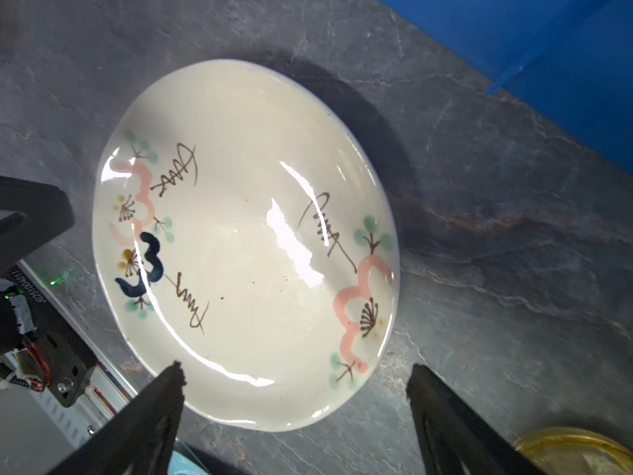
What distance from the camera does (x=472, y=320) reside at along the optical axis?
5.57 inches

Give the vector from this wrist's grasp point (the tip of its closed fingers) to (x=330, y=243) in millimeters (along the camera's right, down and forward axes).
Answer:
(16, -45, 48)

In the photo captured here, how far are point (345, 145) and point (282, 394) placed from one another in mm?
138

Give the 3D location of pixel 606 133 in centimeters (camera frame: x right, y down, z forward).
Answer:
(11.2, -3.8, 11.2)

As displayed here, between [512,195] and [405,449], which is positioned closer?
[512,195]

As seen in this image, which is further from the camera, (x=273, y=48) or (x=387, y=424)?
(x=387, y=424)

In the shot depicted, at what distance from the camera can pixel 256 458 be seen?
0.661ft

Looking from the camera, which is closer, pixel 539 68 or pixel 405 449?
pixel 539 68

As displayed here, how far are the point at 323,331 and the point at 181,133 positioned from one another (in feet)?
0.453

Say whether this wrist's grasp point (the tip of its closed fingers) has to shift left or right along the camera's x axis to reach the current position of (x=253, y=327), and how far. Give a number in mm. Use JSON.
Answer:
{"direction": "left", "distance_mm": 32}

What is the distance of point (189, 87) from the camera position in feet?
0.451

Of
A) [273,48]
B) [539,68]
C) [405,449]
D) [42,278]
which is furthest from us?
[42,278]

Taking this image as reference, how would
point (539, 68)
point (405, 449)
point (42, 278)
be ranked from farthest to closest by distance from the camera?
point (42, 278)
point (405, 449)
point (539, 68)

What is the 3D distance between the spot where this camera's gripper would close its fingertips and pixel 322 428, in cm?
11.0

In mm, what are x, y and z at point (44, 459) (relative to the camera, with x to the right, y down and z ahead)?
(-314, 239, 290)

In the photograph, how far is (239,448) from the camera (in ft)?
0.669

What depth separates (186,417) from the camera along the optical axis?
8.43 inches

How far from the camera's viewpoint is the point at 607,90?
107 mm

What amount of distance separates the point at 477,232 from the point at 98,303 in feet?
0.932

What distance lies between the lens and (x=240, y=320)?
17.1cm

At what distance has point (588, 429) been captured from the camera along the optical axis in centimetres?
13.8

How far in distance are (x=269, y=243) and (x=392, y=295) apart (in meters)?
0.072

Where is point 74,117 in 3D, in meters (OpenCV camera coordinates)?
(-0.186, -0.086, 0.188)

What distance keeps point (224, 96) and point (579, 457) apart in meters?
0.228

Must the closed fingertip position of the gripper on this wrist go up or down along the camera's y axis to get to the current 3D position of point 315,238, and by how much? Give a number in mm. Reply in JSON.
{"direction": "up", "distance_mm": 47}

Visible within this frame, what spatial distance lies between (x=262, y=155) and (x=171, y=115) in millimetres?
60

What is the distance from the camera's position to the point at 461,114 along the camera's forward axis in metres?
0.125
